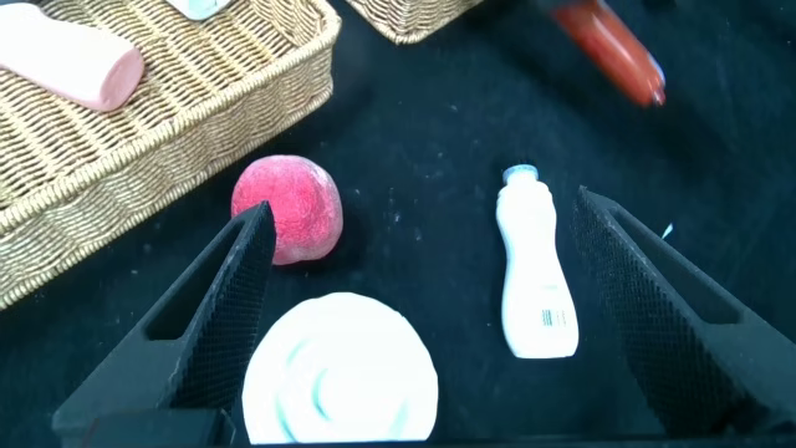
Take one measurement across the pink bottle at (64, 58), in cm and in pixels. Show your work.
Actual size ~ 4.7 cm
Edge pixels: (53, 91), (76, 25)
Size in pixels = sqrt((76 - 53)**2 + (91 - 25)**2) = 70 px
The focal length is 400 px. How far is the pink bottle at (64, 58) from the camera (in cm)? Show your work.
Distance from the camera = focal length * actual size / size in pixels = 400 * 4.7 / 70 = 26.9 cm
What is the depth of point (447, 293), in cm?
28.0
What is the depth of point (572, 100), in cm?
37.7
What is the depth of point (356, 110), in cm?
32.9
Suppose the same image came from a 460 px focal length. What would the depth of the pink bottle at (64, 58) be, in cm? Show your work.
Distance from the camera = focal length * actual size / size in pixels = 460 * 4.7 / 70 = 30.9 cm
